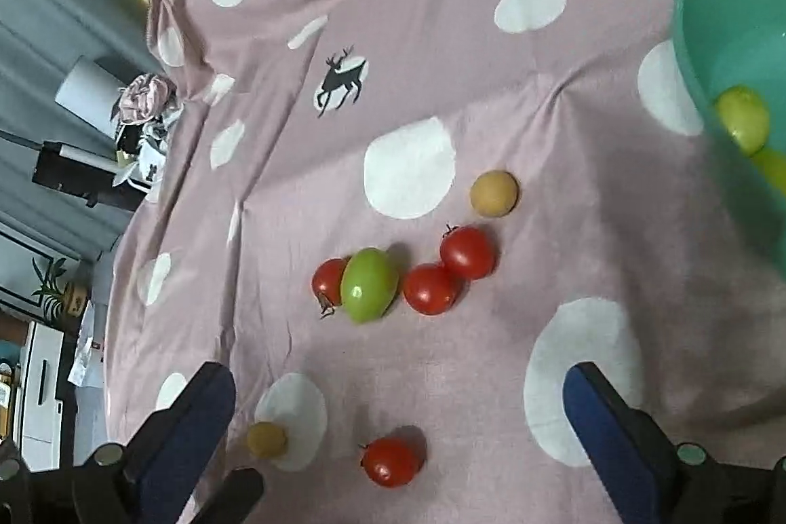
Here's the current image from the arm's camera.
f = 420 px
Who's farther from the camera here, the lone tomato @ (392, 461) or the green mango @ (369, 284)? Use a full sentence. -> Looking at the lone tomato @ (392, 461) and the green mango @ (369, 284), the one further back is the green mango.
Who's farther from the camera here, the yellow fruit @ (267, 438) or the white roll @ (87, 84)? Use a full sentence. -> Looking at the yellow fruit @ (267, 438) and the white roll @ (87, 84), the one further back is the white roll.
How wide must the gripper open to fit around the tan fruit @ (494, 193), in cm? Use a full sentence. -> The tan fruit @ (494, 193) is approximately 3.0 centimeters in width.
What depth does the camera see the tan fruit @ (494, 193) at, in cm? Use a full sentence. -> The tan fruit @ (494, 193) lies at roughly 22.8 centimeters from the camera.
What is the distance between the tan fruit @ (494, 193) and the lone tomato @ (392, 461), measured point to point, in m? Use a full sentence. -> As the crow flies, the tan fruit @ (494, 193) to the lone tomato @ (392, 461) is 0.154 meters.
